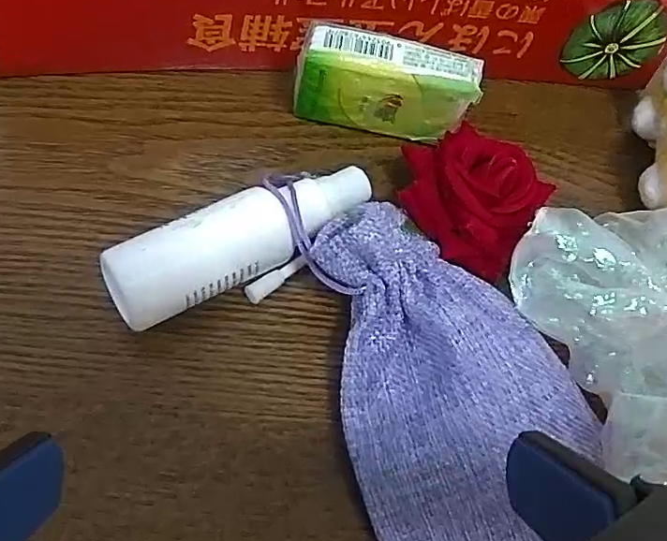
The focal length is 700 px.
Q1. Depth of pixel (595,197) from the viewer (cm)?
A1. 29.9 cm.

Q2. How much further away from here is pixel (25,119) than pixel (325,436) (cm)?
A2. 4.4 cm.

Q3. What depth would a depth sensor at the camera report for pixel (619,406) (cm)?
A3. 21.1 cm.

